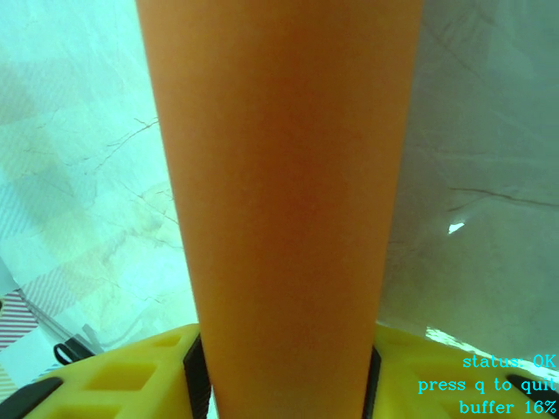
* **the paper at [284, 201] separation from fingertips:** 6 cm
